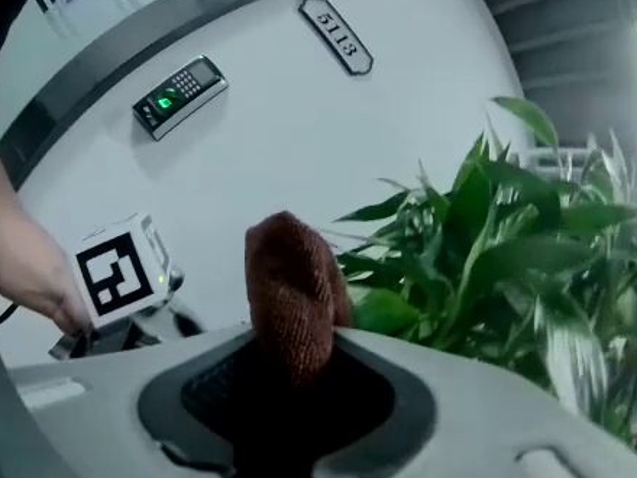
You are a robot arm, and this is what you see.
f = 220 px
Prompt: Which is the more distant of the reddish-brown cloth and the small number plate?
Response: The small number plate

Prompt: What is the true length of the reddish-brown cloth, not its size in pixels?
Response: 2.8 inches

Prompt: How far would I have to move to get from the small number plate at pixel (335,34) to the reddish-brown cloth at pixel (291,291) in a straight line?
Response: 26.2 inches

